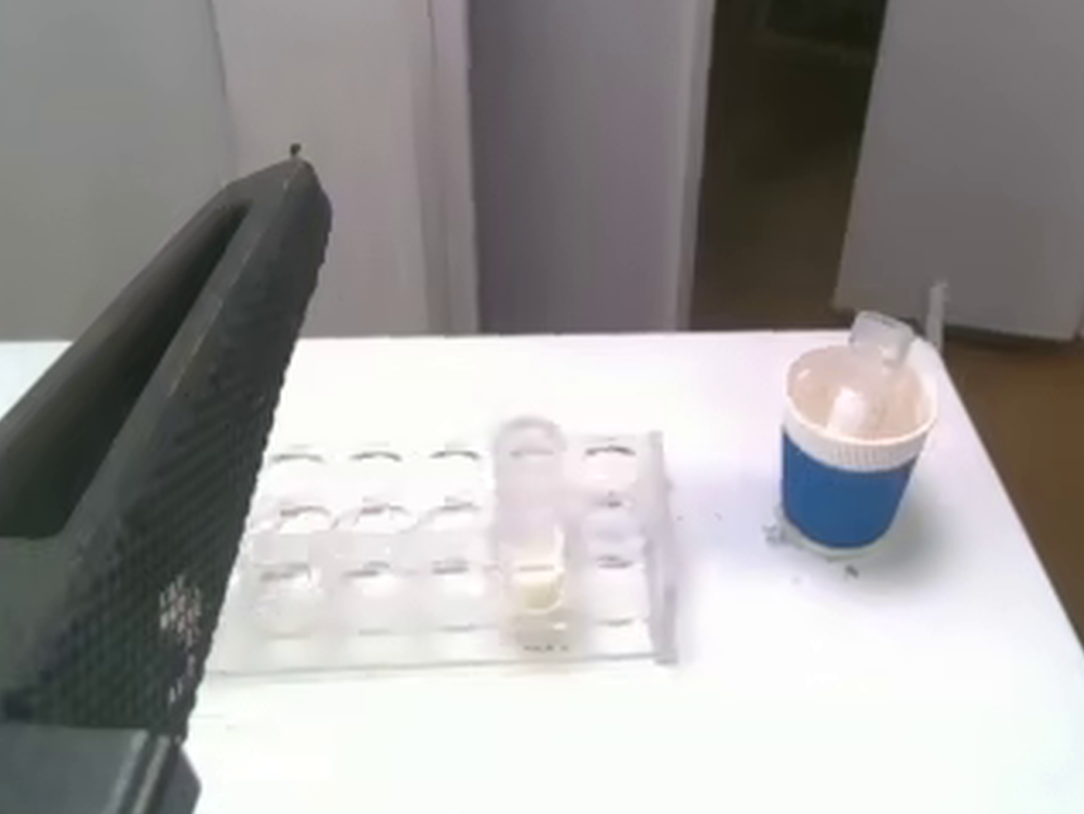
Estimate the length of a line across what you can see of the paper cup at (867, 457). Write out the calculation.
True size ≈ 6.5 cm
Edges: (785, 432), (912, 472)
Size in pixels = √((912 − 785)² + (472 − 432)²) = 133 px
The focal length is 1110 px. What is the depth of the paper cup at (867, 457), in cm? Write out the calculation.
Distance = focal length × true size / size in pixels = 1110 × 6.5 / 133 = 54.2 cm
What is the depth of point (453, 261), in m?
1.236
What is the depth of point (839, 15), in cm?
312.2
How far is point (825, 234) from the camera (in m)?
2.206
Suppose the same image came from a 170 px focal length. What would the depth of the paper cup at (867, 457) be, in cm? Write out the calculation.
Distance = focal length × true size / size in pixels = 170 × 6.5 / 133 = 8.3 cm
